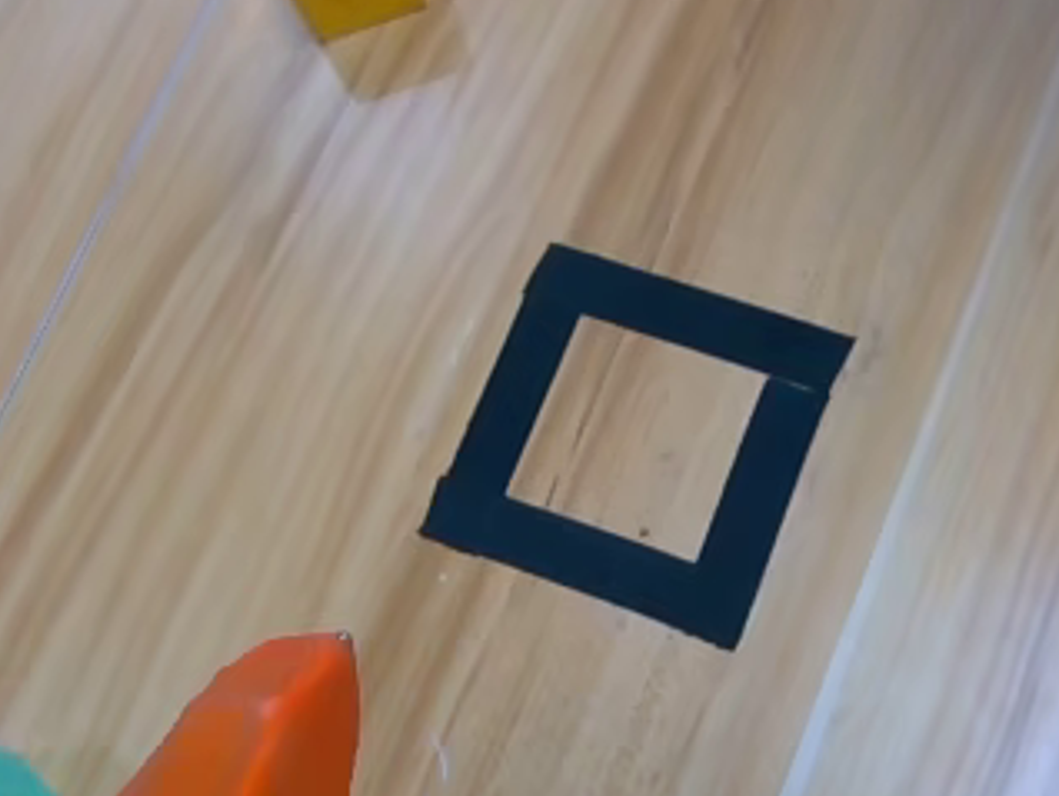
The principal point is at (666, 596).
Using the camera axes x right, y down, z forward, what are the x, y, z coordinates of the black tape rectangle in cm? -0.8, -4.7, 39.5
